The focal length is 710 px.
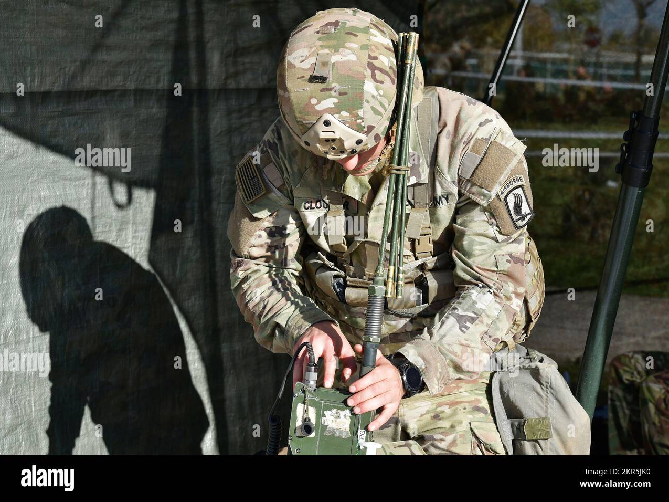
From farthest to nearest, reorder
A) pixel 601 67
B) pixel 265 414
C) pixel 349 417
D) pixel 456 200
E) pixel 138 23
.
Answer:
pixel 601 67 > pixel 265 414 > pixel 138 23 > pixel 456 200 > pixel 349 417

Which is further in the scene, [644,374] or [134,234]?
[644,374]

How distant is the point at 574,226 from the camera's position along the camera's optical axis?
3906 mm

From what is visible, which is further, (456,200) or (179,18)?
(179,18)

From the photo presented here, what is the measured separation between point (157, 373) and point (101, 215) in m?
0.61

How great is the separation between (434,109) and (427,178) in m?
0.18

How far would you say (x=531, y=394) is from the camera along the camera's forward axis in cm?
182

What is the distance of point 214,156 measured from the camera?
257cm

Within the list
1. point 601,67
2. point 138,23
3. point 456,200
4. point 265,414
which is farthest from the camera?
point 601,67

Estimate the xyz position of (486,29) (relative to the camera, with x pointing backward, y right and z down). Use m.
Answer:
(-3.88, 0.84, -1.22)

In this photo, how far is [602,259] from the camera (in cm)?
386

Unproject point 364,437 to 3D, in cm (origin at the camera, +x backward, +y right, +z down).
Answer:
(-153, 7, 40)

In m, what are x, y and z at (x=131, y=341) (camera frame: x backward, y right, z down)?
(-2.38, -0.68, 0.30)

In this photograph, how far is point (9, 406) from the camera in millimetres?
2054

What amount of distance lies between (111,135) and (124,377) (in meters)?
0.80

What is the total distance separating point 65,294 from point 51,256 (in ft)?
0.41

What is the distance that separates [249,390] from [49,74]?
1.40 meters

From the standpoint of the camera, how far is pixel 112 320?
2308 mm

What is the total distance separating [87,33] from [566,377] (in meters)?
2.85

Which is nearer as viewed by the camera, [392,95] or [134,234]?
[392,95]

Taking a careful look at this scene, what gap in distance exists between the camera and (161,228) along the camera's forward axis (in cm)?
245

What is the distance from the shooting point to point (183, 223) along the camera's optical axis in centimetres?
252

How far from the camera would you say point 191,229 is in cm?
255
